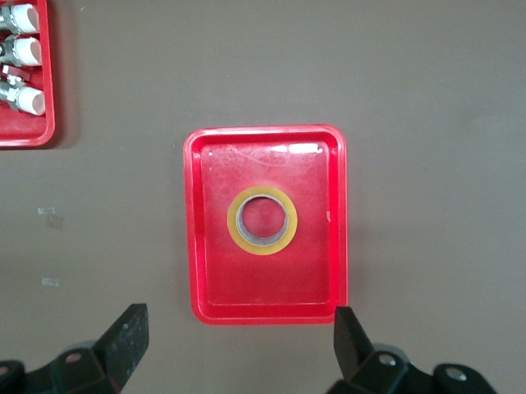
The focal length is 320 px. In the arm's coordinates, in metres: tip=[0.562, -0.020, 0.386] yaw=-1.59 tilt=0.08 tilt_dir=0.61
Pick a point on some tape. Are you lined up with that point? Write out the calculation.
Tape: at (256, 245)
Going straight down, the gripper lands at: (268, 221)
Gap right in the picture ~ -0.017 m
Gap up in the picture ~ -0.033 m
Picture right, in the arm's axes = (cos(yaw), sin(yaw)) = (cos(-1.59), sin(-1.59)) = (-0.019, -1.000)
Picture up, in the arm's axes = (-sin(yaw), cos(yaw)) = (1.000, -0.019)
Move = gap right * picture right + gap up * picture up = -0.017 * (-0.019, -1.000) + (-0.033) * (1.000, -0.019) = (-0.033, 0.018) m
New position = tip + move = (0.562, -0.020) + (-0.033, 0.018) = (0.529, -0.002) m
Distance to move = sqrt((-0.033)**2 + 0.018**2) = 0.038 m
Lined up (within 0.02 m)? 0.038 >= 0.02, so no
